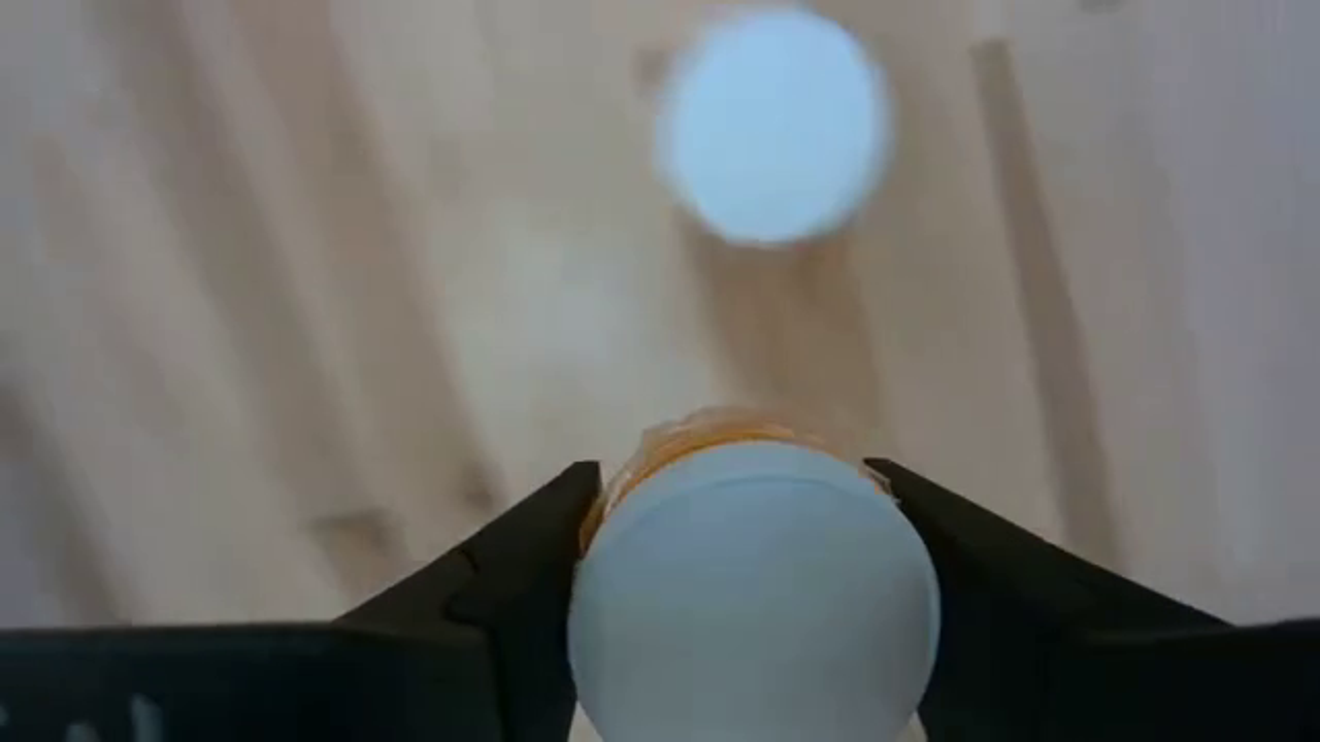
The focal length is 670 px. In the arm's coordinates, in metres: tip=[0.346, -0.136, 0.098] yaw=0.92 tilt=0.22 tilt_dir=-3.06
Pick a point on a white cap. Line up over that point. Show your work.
White cap: at (753, 615)
Spot straight below the gripper: (728, 495)
Error right in the image ≈ 0.005 m
Error up in the image ≈ 0.000 m
Image right, in the arm's axes = (cos(yaw), sin(yaw)) = (cos(0.92), sin(0.92)) = (0.606, 0.796)
Image up, in the arm's axes = (-sin(yaw), cos(yaw)) = (-0.796, 0.606)
Move = error right * image right + error up * image up = 0.005 * (0.606, 0.796) + 0.000 * (-0.796, 0.606) = (0.003, 0.004) m
Target = tip + move = (0.346, -0.136) + (0.003, 0.004) = (0.349, -0.132) m
Length of the move = sqrt(0.003^2 + 0.004^2) = 0.005 m
Lined up to begin with (within 0.02 m)? 0.005 < 0.02, so yes
